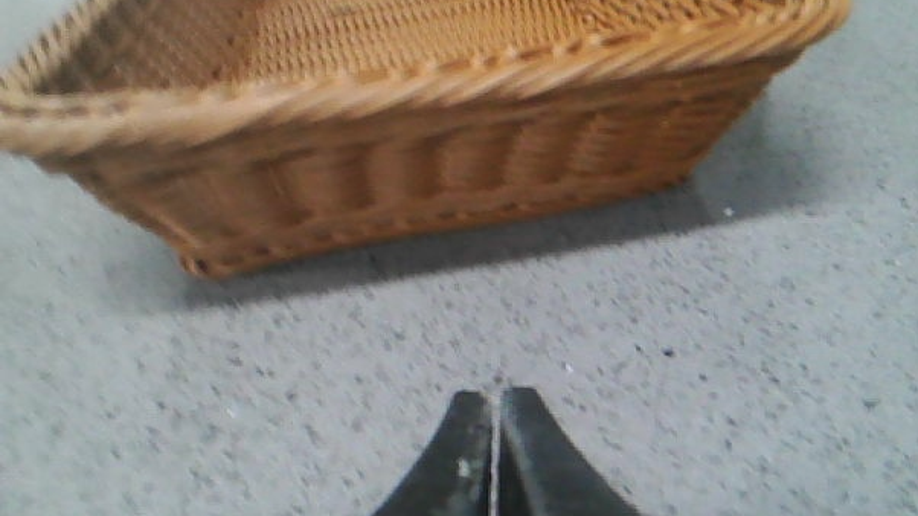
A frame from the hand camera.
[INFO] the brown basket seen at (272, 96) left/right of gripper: Left
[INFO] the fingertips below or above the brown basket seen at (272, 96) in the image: Below
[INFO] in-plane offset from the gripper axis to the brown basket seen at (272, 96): Left: 51 millimetres; up: 46 millimetres
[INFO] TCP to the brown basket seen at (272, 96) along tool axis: 88 millimetres
